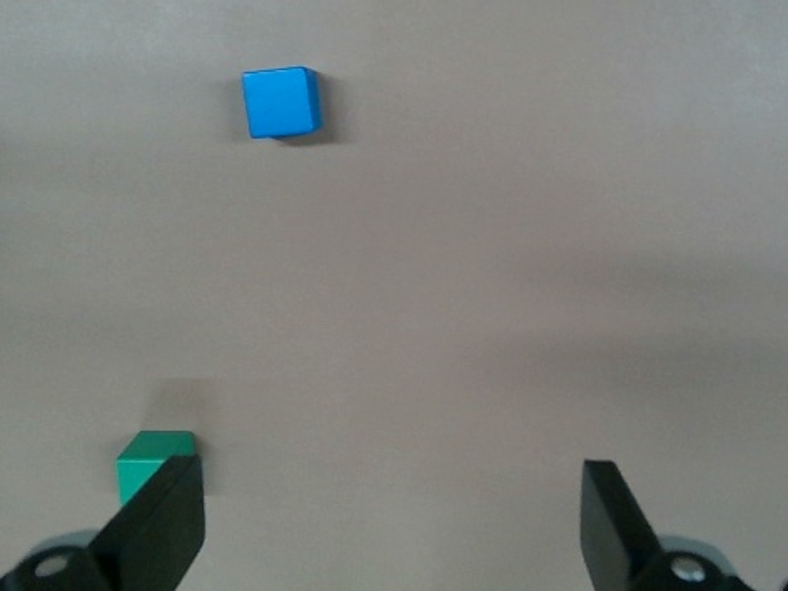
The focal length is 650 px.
Query: Need depth of the blue block at (282, 106) from the camera. Use cm. Tell me briefly.
Result: 48.6 cm.
Query: Say the move that gets the fingers lined up with the blue block at (282, 106). Use cm. Answer in a sentence.
Result: Slide 10.5 cm left and 12.3 cm up.
